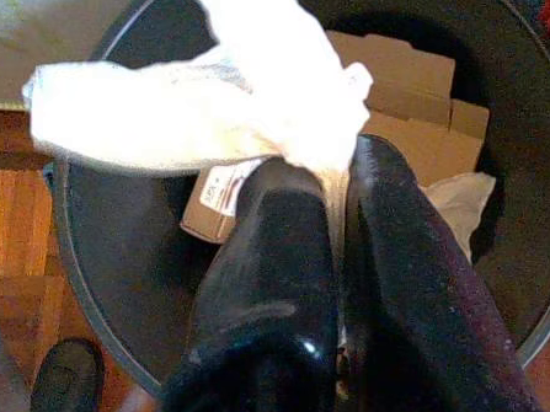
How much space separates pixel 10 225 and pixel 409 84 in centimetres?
53.1

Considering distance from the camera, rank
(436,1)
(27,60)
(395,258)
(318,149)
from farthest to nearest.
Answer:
(27,60) > (436,1) > (318,149) > (395,258)

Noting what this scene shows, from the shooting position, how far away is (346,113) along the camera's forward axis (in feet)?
0.27

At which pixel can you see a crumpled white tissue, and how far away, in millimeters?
[238, 106], 83 millimeters

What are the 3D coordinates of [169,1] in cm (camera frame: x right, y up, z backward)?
(-6.6, 12.8, -32.0)

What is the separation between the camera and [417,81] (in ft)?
1.10

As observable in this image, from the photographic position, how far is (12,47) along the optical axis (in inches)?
18.53

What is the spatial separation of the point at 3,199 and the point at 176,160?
0.65 m

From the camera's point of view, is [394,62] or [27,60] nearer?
[394,62]

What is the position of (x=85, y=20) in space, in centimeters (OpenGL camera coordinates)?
(-15.1, 14.8, -41.1)

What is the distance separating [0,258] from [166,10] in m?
0.46

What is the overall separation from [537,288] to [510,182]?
75mm

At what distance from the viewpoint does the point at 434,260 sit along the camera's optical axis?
59mm

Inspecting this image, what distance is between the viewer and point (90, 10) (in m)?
0.40

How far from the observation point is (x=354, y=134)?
3.29 inches

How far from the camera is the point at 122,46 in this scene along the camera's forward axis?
1.053ft

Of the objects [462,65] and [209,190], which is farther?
[209,190]

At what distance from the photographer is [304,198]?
0.07 metres
